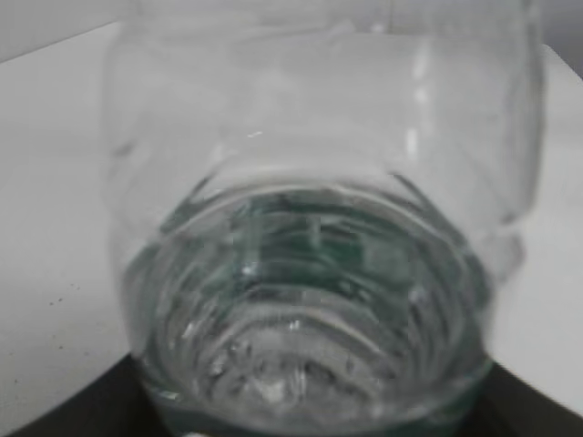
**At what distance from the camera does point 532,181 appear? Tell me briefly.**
Somewhere near 289 mm.

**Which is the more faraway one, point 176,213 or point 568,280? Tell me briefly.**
Point 176,213.

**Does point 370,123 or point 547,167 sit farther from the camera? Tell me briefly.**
Point 370,123, by depth.

